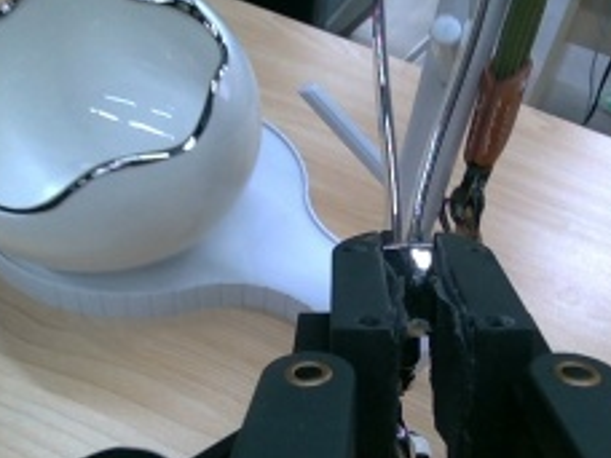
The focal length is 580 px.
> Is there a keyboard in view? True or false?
False.
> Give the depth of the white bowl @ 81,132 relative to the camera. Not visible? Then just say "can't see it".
About 29.4 cm.
